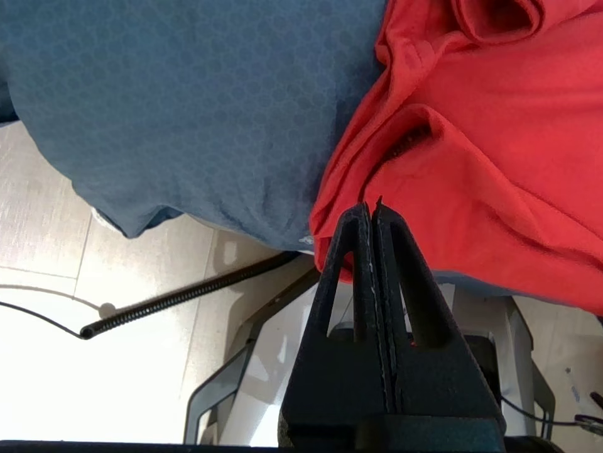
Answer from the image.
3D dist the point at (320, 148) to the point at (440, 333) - 144 mm.
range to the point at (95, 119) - 220 mm.
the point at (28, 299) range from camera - 728 mm.
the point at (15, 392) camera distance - 732 mm.
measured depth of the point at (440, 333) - 86 mm.
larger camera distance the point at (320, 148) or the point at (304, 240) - The point at (304, 240).
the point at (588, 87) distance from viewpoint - 219 mm.
